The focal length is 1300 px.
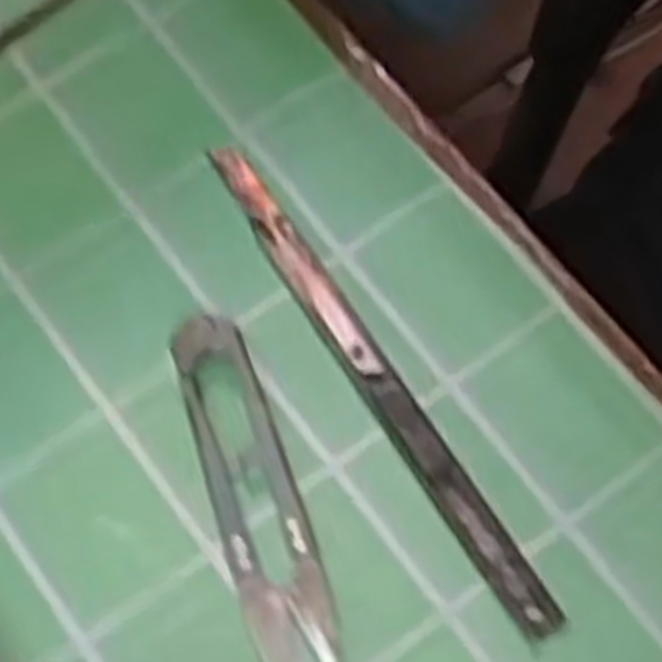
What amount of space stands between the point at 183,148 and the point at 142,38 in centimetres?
4.1

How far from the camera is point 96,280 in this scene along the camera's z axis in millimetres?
364

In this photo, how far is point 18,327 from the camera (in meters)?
0.359

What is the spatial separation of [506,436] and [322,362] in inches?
2.09

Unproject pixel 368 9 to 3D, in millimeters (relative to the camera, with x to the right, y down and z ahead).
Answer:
(23, -191, 781)

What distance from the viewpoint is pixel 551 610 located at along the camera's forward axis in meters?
0.320

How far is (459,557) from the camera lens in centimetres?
32.7

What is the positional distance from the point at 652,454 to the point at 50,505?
0.517 ft

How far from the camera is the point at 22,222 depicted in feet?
1.211

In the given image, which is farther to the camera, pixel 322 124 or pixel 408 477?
pixel 322 124

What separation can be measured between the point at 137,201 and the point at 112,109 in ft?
0.101

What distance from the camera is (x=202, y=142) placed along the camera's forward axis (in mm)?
376

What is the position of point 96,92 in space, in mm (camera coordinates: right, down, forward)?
(-68, -69, 384)

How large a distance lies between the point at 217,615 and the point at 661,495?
11.8cm

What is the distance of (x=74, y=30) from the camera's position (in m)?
0.394

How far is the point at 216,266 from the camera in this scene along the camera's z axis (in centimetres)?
36.3

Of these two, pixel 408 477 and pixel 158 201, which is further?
pixel 158 201

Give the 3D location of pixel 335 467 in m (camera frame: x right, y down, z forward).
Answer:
(0.001, 0.036, 0.337)

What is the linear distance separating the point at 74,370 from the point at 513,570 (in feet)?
0.419

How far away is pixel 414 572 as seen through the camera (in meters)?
0.326
